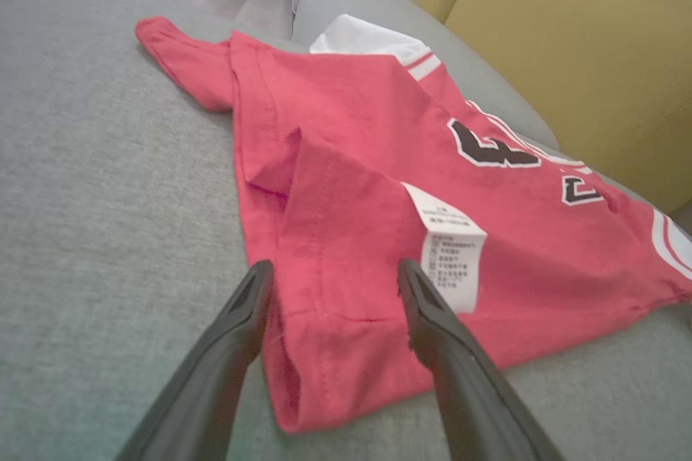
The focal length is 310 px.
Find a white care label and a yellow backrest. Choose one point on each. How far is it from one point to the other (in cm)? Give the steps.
White care label: at (452, 246), depth: about 12.0 cm
Yellow backrest: at (596, 84), depth: about 66.4 cm
Offset in the image plane: about 64.1 cm
Depth offset = 66.4 - 12.0 = 54.4 cm
Total distance = sqrt(offset in the image plane^2 + depth offset^2) = sqrt(64.1^2 + 54.4^2) = 84.1 cm
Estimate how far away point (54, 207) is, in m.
0.099
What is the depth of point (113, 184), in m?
0.112
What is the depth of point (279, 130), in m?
0.147
